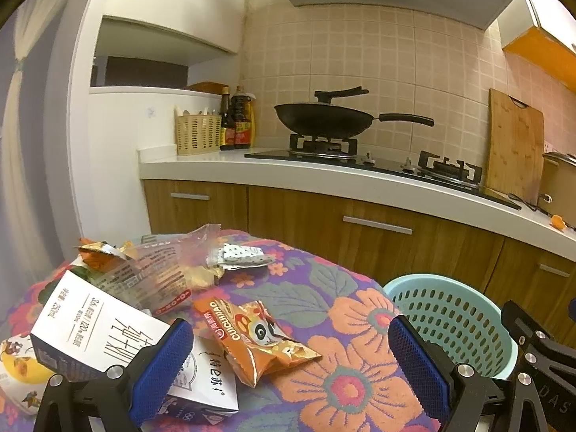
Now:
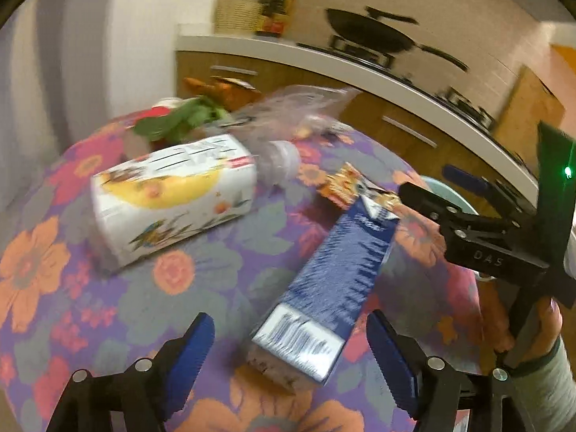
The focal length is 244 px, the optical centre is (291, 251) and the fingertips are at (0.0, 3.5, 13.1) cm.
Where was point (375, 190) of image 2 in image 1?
[279, 336]
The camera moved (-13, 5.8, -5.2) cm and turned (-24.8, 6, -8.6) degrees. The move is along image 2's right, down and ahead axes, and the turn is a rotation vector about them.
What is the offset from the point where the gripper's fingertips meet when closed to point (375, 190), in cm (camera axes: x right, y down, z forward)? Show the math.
Same point in image 1: (279, 336)
Lens distortion: small
Corrected for the turn = (279, 336) rotated by (24.8, -6, 8.6) degrees = (250, 223)
Disparity in x = 250 − 375 = -125 px
Pixels from centre = 250 − 291 = -41 px
Depth = (focal length × move right − pixels from centre × move ahead) / disparity = (244 × (-13) − (-41) × (-5.2)) / (-125) = (-3172 − 213.2) / (-125) = -3385.2 / (-125) = 27.1 cm
Right of the camera ≈ 9.9 cm
Down from the camera ≈ -7.3 cm
Offset = (right, down, depth) − fingertips = (9.9, -7.3, 27.1) − (0.0, 3.5, 13.1) = (9.9, -10.8, 14.0) cm
Between the fingers? no
